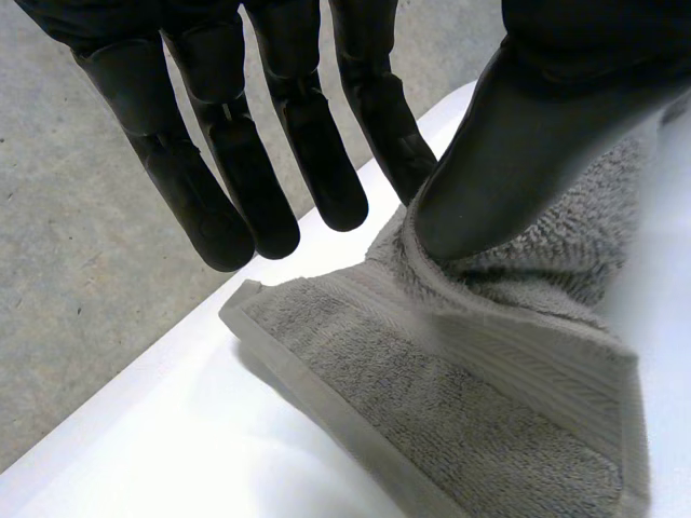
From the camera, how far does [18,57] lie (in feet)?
1.723

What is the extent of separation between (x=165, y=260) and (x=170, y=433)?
12.45 inches

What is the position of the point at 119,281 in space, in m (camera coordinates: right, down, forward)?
(-0.318, 0.026, 0.590)

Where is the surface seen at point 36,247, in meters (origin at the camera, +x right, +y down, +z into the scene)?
(-0.396, -0.019, 0.535)

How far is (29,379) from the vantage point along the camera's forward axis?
1.747 feet

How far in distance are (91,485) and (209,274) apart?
1.123 ft

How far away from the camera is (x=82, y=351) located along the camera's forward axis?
1.853 ft

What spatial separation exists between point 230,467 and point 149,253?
412 mm

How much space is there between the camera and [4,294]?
1.700 feet

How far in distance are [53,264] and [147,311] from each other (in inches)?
5.19

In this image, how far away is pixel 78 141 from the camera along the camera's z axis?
1.840 feet

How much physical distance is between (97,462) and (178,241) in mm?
326

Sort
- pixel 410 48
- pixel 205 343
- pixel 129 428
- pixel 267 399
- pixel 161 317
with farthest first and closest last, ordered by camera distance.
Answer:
pixel 410 48 → pixel 161 317 → pixel 205 343 → pixel 129 428 → pixel 267 399

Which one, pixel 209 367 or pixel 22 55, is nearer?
pixel 209 367

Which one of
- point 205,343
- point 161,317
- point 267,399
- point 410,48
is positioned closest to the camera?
point 267,399

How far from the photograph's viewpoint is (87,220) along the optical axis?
0.568 metres

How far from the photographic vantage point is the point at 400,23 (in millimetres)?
889

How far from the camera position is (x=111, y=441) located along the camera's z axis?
42.1 centimetres

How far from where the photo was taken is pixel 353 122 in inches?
32.22

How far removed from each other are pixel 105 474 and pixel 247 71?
599mm

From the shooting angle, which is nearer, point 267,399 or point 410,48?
point 267,399

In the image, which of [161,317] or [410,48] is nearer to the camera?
[161,317]

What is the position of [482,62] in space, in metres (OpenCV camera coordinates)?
(0.336, -0.499, 1.045)
